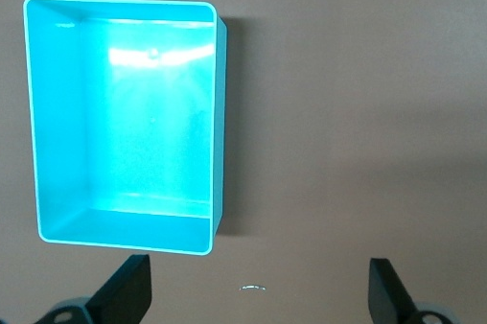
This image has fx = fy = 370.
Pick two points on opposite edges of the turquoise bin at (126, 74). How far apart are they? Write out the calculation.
Physical size ≈ 24.7 cm
Edges: (31, 123), (223, 128)
Size in pixels = √((223 - 31)² + (128 - 123)²) = 192 px
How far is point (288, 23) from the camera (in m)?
0.537
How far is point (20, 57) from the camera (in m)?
0.566
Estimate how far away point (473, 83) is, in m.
0.534
